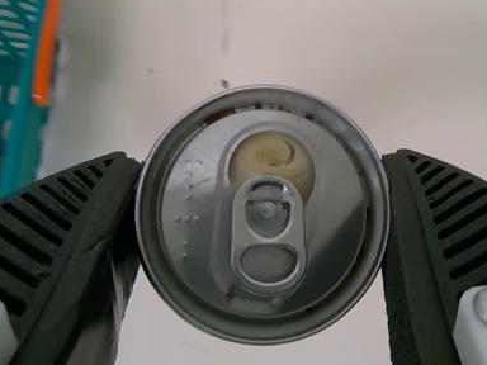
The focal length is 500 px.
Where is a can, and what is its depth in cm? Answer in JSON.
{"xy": [263, 204], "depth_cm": 10.5}
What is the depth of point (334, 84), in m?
0.408
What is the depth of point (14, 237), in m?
0.090
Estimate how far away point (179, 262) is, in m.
0.105
